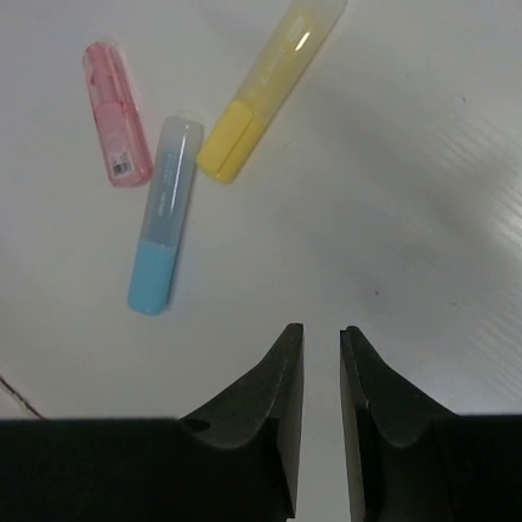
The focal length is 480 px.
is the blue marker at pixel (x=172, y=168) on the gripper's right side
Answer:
nope
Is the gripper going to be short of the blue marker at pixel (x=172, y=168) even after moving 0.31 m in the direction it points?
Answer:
nope
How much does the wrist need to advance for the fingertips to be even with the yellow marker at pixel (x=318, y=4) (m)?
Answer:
Approx. 0.178 m.
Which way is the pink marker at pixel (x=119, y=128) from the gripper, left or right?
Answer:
For the pink marker at pixel (x=119, y=128), it's left.
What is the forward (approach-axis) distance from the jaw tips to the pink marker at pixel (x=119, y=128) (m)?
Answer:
The pink marker at pixel (x=119, y=128): 0.164 m.
